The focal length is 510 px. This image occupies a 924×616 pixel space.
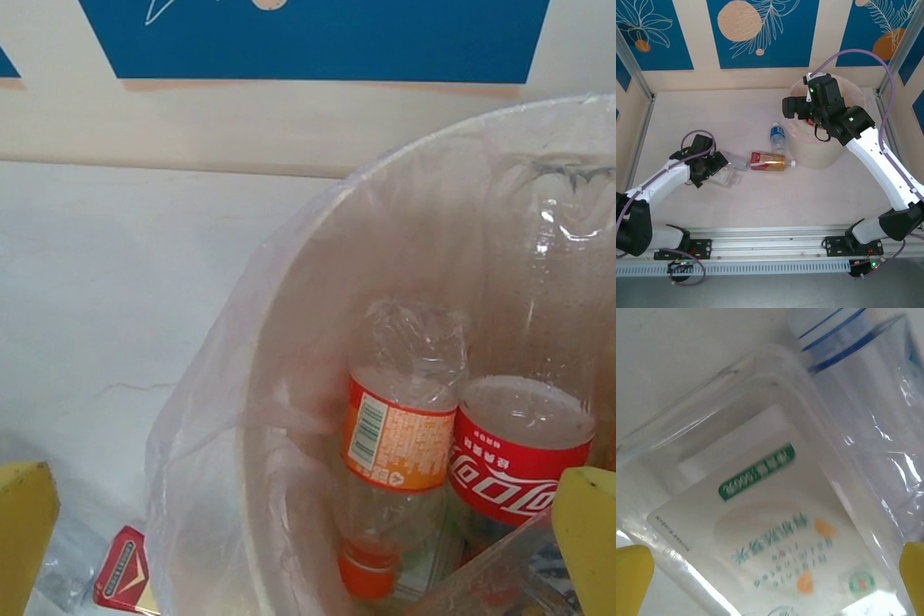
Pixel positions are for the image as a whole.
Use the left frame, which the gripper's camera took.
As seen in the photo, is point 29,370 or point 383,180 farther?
point 29,370

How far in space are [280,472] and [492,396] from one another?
11.7cm

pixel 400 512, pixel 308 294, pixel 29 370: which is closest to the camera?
pixel 308 294

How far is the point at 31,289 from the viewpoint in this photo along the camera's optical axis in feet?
1.88

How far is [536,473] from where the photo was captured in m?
0.22

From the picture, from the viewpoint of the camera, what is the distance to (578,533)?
87 mm

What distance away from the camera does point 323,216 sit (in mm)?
188

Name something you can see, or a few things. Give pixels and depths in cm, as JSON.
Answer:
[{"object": "binned bottles", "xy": [402, 437], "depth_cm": 22.8}, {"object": "tabletop", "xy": [81, 282], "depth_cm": 56.7}, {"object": "bin", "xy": [302, 321], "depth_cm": 19.6}]

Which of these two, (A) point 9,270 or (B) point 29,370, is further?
(A) point 9,270

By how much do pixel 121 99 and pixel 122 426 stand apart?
0.36 meters

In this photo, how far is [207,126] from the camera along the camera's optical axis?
0.58 metres

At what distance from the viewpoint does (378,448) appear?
232mm

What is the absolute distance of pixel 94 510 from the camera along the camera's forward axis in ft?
1.43

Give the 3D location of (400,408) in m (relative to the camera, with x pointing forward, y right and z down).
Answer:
(0.228, 0.042, 0.045)

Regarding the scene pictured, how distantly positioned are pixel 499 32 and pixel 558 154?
27.4 cm

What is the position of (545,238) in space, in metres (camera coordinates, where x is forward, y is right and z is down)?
(0.215, 0.100, -0.029)

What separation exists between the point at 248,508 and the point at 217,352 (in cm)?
5.0

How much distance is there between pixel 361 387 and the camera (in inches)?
9.61
